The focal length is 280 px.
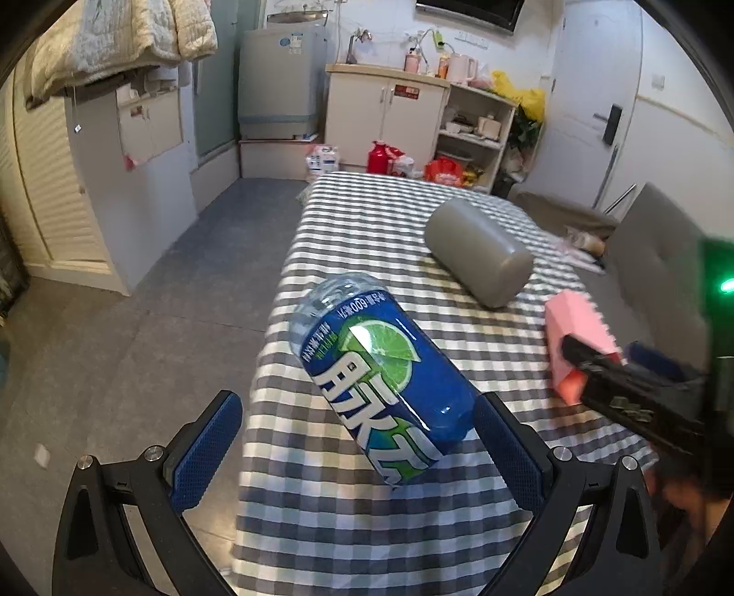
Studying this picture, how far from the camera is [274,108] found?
1346 mm

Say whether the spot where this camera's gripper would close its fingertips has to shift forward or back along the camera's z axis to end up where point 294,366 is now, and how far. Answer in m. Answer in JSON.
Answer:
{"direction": "forward", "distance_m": 0.061}

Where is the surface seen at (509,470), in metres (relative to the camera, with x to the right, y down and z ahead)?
(0.051, 0.053, 0.074)

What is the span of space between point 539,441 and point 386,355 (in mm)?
77

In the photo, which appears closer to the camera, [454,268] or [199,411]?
[454,268]

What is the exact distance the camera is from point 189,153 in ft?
3.46

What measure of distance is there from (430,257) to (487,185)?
192.3cm

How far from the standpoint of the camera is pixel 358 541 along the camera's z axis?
119mm

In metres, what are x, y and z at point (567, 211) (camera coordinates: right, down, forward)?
(0.817, -0.398, 0.816)

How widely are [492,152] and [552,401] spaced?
2.06 m

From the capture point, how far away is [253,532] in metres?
0.11

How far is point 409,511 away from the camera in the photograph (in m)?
0.13

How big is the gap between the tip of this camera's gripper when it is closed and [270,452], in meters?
0.07

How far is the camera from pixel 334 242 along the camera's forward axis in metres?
0.30

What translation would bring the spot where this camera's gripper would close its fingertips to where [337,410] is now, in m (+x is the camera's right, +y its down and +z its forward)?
(-0.010, 0.014, 0.007)

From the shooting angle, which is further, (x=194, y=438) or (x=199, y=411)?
(x=199, y=411)

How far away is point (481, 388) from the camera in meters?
0.20

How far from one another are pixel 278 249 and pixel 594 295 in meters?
1.22

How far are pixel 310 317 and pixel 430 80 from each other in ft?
5.98

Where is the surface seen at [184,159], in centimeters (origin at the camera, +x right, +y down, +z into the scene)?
(-83.5, -75.0, 102.7)

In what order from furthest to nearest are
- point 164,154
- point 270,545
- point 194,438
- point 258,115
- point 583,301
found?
point 258,115
point 164,154
point 583,301
point 270,545
point 194,438

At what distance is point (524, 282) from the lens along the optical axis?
24.0cm

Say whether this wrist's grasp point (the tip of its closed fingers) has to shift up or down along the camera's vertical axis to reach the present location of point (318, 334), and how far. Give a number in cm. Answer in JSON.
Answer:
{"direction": "up", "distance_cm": 2.4}

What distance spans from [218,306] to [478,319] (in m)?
0.88

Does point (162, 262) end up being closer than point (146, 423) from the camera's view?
No

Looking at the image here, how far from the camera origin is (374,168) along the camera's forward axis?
1.40m

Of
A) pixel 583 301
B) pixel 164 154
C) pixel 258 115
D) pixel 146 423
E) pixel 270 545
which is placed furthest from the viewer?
pixel 258 115
